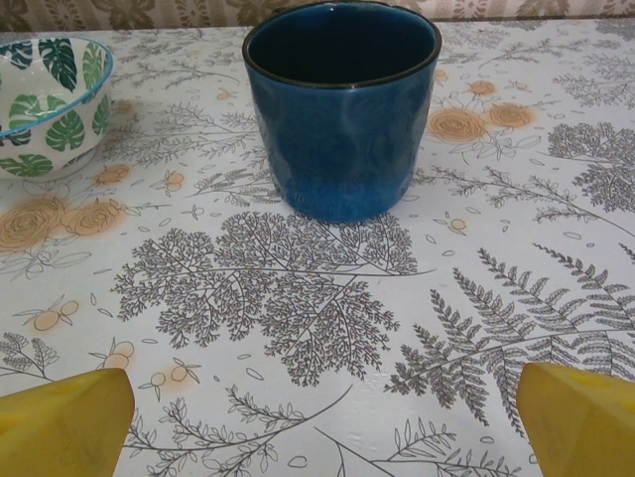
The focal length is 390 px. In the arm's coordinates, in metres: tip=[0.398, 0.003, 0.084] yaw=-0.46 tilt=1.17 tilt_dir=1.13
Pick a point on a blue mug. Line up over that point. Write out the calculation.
Blue mug: pixel (342, 109)
Spot straight below the gripper: (333, 454)
Error right in the image ~ 0.009 m
Error up in the image ~ 0.106 m
Image right, in the arm's axes = (cos(yaw), sin(yaw)) = (cos(-0.46), sin(-0.46)) = (0.896, -0.444)
Image up, in the arm's axes = (-sin(yaw), cos(yaw)) = (0.444, 0.896)
Move = error right * image right + error up * image up = 0.009 * (0.896, -0.444) + 0.106 * (0.444, 0.896) = (0.055, 0.091) m
Target = tip + move = (0.398, 0.003) + (0.055, 0.091) = (0.453, 0.094) m
Distance to move = sqrt(0.055**2 + 0.091**2) = 0.106 m
Lined up already (within 0.02 m)? 0.106 >= 0.02, so no
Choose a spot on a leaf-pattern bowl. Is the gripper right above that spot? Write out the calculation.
Leaf-pattern bowl: pixel (45, 104)
Spot straight below the gripper: (333, 454)
Error right in the image ~ -0.201 m
Error up in the image ~ 0.224 m
Image right, in the arm's axes = (cos(yaw), sin(yaw)) = (cos(-0.46), sin(-0.46)) = (0.896, -0.444)
Image up, in the arm's axes = (-sin(yaw), cos(yaw)) = (0.444, 0.896)
Move = error right * image right + error up * image up = -0.201 * (0.896, -0.444) + 0.224 * (0.444, 0.896) = (-0.081, 0.290) m
Target = tip + move = (0.398, 0.003) + (-0.081, 0.290) = (0.317, 0.293) m
Distance to move = sqrt((-0.081)**2 + 0.290**2) = 0.301 m
Lined up (within 0.02 m)? 0.301 >= 0.02, so no
